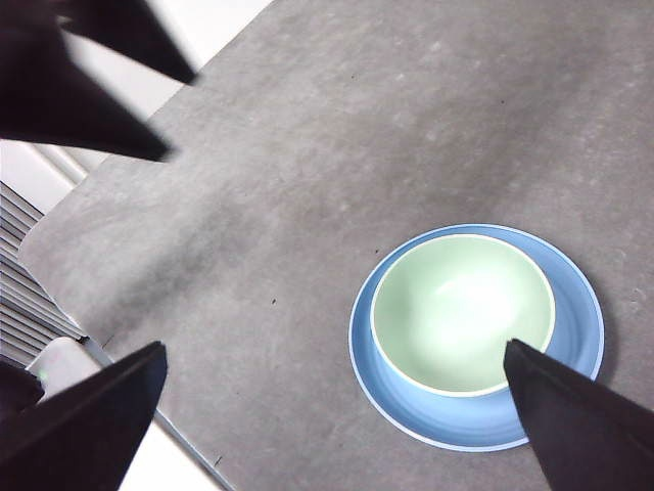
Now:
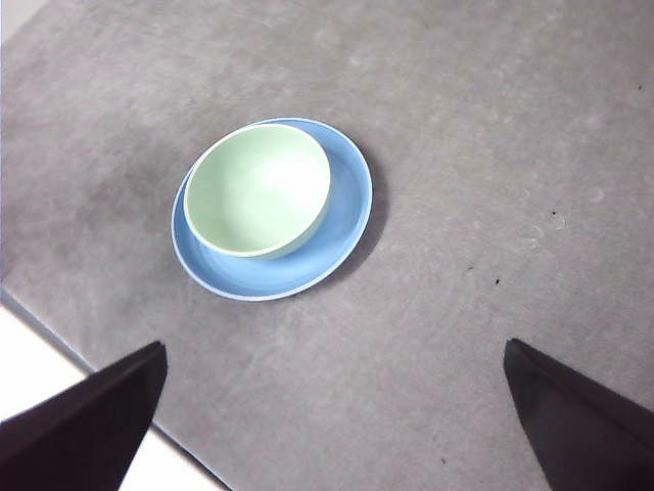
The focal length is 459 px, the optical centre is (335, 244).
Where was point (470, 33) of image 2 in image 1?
[545, 103]
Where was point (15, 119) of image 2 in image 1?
[127, 203]
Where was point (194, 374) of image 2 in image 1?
[275, 442]
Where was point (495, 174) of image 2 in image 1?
[584, 235]
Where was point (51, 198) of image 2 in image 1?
[153, 271]
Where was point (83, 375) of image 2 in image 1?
[169, 439]
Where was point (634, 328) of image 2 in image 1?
out of view
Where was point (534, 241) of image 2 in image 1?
[638, 304]
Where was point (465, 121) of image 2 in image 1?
[547, 184]
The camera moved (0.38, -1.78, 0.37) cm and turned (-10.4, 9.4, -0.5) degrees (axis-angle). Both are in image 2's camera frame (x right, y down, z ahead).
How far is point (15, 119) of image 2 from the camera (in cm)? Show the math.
Match in image 1: (127, 203)
Lens distortion: small
With the camera's turn undone = (127, 203) rotated by (10.4, -9.4, 0.5) degrees = (19, 106)
Disparity in y = 106 − 119 = -13 px
Pixels from centre = 106 − 244 = -138 px
Depth = (focal length × move down − pixels from centre × move ahead) ÷ disparity = (459 × (-1.78) − (-138) × 0.37) ÷ (-13) = (-817.02 − (-51.06)) ÷ (-13) = -765.96 ÷ (-13) = 58.9 cm
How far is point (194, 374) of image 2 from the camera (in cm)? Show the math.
Match in image 1: (275, 442)
Lens distortion: small
With the camera's turn undone = (275, 442) rotated by (10.4, -9.4, 0.5) degrees = (200, 353)
Disparity in y = 353 − 374 = -21 px
Pixels from centre = 353 − 244 = 109 px
Depth = (focal length × move down − pixels from centre × move ahead) ÷ disparity = (459 × (-1.78) − 109 × 0.37) ÷ (-21) = (-817.02 − 40.33) ÷ (-21) = -857.35 ÷ (-21) = 40.8 cm
